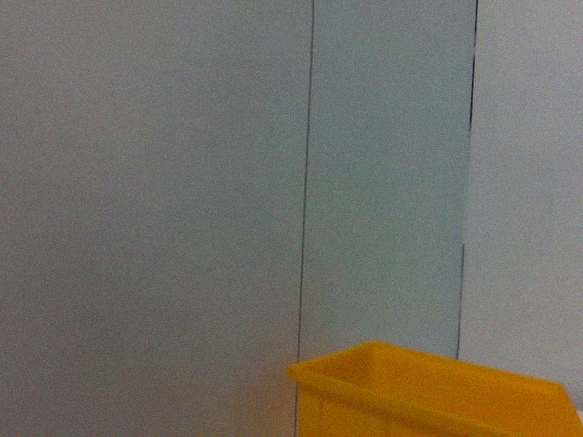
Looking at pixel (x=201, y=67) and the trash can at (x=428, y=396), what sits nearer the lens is pixel (x=201, y=67).
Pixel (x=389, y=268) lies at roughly 0.703 metres from the camera.
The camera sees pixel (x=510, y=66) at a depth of 0.845 metres.
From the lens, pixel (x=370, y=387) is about 0.575 metres away.
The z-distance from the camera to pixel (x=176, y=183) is 0.438 metres.
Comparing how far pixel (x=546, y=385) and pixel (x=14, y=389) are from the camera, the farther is pixel (x=546, y=385).
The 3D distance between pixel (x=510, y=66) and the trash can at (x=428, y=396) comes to 0.546 metres.
